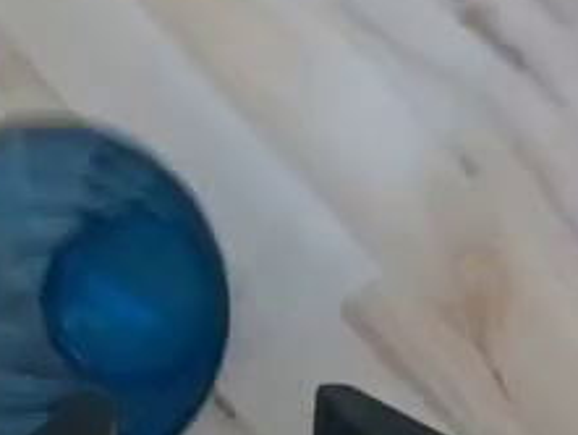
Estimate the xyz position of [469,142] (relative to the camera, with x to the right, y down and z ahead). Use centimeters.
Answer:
(6.0, -2.5, 30.9)

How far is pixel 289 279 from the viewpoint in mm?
306

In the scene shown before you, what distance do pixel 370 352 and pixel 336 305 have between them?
0.066 feet

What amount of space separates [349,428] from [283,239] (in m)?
0.216

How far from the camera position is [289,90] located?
12.27 inches

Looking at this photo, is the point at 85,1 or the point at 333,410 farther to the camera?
the point at 85,1

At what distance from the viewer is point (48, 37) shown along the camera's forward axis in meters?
0.315

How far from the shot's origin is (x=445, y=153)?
309mm

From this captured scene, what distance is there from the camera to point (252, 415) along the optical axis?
11.90 inches

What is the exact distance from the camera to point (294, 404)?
302 mm

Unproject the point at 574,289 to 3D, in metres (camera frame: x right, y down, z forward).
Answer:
(0.093, 0.025, 0.304)

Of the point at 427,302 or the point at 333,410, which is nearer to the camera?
the point at 333,410

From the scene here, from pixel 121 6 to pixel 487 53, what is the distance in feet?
0.430

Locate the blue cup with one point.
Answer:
(53, 292)

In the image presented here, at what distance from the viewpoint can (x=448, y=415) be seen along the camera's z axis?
30.1 cm

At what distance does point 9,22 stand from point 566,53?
20.0 cm

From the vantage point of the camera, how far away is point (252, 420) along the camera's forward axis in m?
0.302
